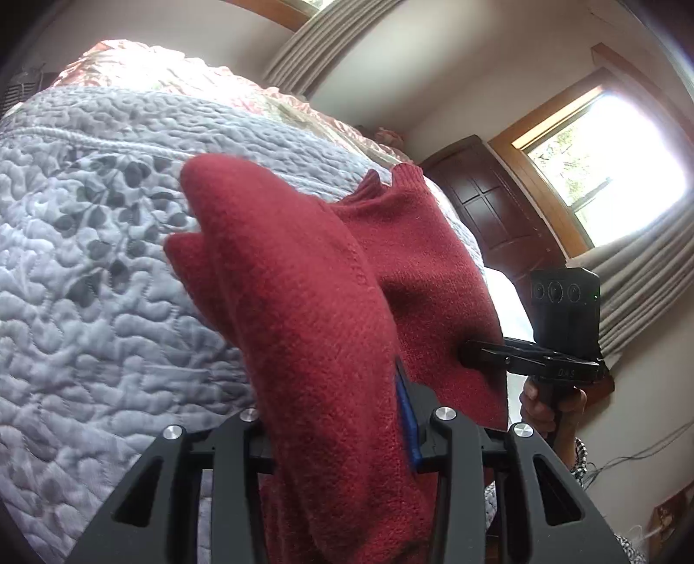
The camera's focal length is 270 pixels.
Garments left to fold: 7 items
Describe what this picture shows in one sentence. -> Two black grippers, one of them held by a person's hand, are holding up a fuzzy red piece of clothing or fabric beside a bed with a grey quilt, with a bright window in the background.
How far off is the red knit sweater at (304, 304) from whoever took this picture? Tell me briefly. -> 7.9 cm.
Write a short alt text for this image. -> Red fabric held by black grippers over a quilted bed.
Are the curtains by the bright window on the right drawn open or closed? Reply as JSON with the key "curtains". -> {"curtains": "open"}
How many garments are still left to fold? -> 7 items
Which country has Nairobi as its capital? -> Kenya
